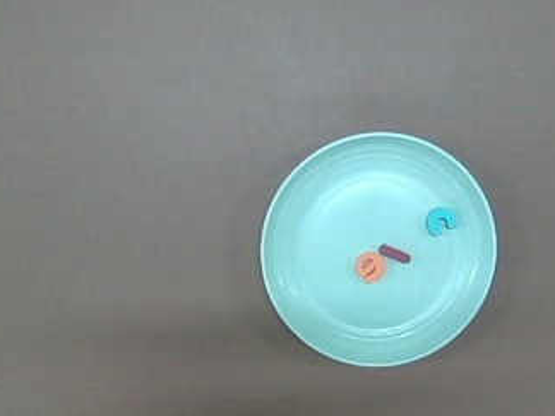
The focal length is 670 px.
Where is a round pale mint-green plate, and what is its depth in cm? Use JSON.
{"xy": [365, 190], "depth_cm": 56.8}
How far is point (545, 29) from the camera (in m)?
0.548
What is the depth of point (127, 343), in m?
0.596
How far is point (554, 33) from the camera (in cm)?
54.9
